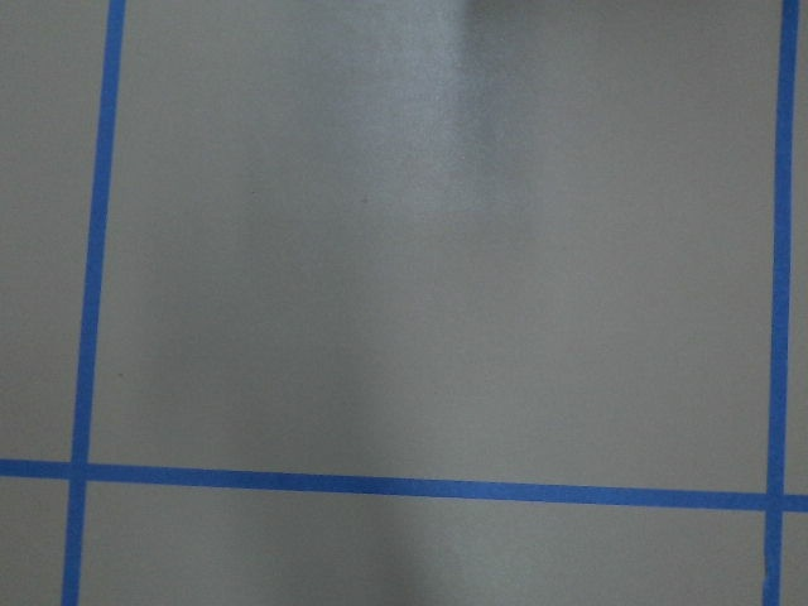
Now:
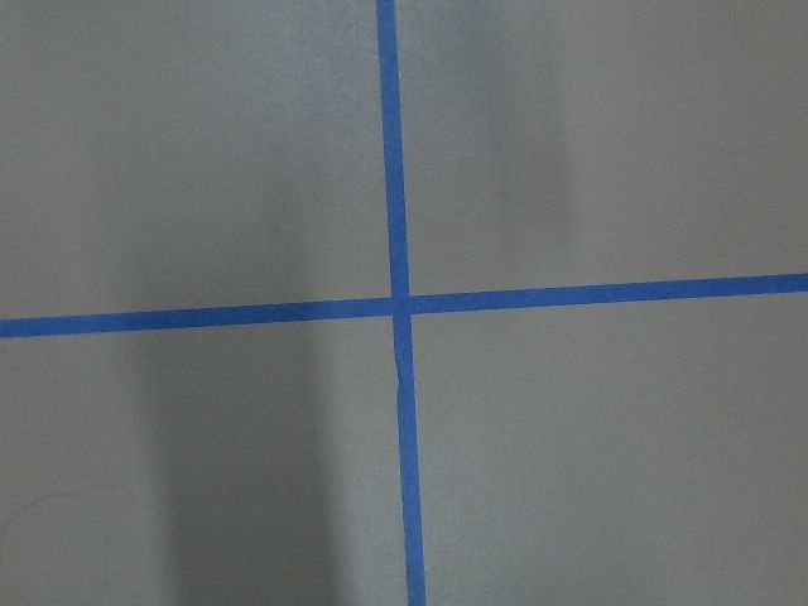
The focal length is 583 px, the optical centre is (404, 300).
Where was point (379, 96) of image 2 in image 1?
[771, 307]
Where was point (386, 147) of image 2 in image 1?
[774, 353]
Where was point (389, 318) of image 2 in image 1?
[762, 513]
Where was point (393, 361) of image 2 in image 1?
[762, 554]
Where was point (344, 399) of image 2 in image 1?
[713, 585]
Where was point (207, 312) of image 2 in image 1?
[594, 489]
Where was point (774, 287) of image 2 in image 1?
out of view
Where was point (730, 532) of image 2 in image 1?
out of view
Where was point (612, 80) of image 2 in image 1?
out of view
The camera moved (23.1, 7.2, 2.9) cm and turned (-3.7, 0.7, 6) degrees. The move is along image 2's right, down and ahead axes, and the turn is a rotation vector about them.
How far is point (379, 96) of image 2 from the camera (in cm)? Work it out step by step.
Same point in image 1: (771, 307)
Lens distortion: small
Corrected for the turn = (771, 307) rotated by (3.7, -0.7, -6) degrees = (759, 232)
Disparity in x = 759 - 379 = 380 px
Pixels from centre = 759 - 404 = 355 px
Depth = (focal length · move right - pixels from centre · move ahead) / disparity = (583 · 23.1 - 355 · 2.9) / 380 = (13467.3 - 1029.5) / 380 = 12437.8 / 380 = 32.7 cm
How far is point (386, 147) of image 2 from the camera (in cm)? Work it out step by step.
Same point in image 1: (774, 353)
Lens distortion: small
Corrected for the turn = (774, 353) rotated by (3.7, -0.7, -6) degrees = (765, 277)
Disparity in x = 765 - 386 = 379 px
Pixels from centre = 765 - 404 = 361 px
Depth = (focal length · move right - pixels from centre · move ahead) / disparity = (583 · 23.1 - 361 · 2.9) / 379 = (13467.3 - 1046.9) / 379 = 12420.4 / 379 = 32.8 cm
